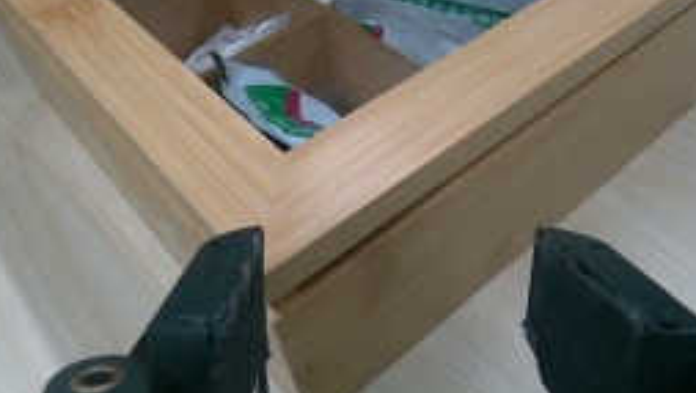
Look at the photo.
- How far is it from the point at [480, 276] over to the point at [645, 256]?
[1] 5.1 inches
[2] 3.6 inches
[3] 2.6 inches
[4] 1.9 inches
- [3]
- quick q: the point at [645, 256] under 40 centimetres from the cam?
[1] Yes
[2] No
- [1]
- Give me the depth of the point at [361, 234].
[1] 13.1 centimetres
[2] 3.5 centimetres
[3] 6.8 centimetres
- [1]
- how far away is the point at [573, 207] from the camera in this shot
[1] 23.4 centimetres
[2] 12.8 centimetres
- [1]
